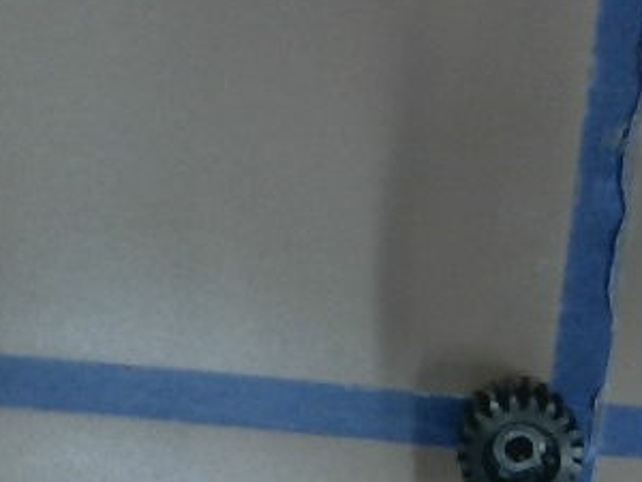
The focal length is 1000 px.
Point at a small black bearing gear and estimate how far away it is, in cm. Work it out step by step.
Pixel: (523, 446)
Edge pixels: (463, 471), (572, 416)
Apparent span = sqrt((572 - 463)^2 + (471 - 416)^2) = 122 px
True span ≈ 2.1 cm
Depth = focal length * true span / apparent span = 1000 * 2.1 / 122 = 17.2 cm
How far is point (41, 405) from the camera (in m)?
0.18
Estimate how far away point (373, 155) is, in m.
0.17
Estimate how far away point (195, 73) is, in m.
0.17
